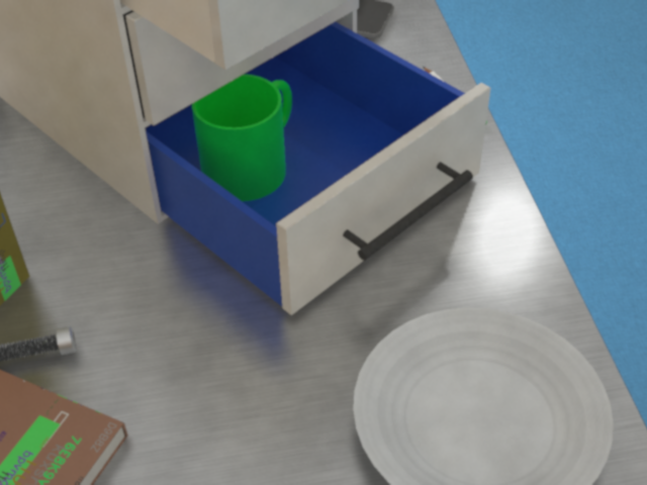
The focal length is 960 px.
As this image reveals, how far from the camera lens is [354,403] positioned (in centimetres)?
80.6

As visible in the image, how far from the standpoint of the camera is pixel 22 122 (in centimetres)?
110.9

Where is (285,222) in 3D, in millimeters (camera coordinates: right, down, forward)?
(-32, -17, 817)

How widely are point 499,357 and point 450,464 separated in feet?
0.391

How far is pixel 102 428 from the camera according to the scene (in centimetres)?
79.7

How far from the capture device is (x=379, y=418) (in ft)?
2.646

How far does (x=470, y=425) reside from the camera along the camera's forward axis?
81.2 cm

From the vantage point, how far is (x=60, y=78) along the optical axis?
0.976 metres

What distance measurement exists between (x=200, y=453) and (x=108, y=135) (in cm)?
34.4

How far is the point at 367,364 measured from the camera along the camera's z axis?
834mm

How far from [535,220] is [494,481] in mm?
311

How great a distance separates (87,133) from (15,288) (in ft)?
0.594

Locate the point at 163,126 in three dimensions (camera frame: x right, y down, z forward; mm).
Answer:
(-181, -131, 1086)

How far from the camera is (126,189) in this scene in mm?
1003

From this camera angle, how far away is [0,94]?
1.138 meters

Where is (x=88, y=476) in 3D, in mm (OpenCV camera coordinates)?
(-190, 189, 776)
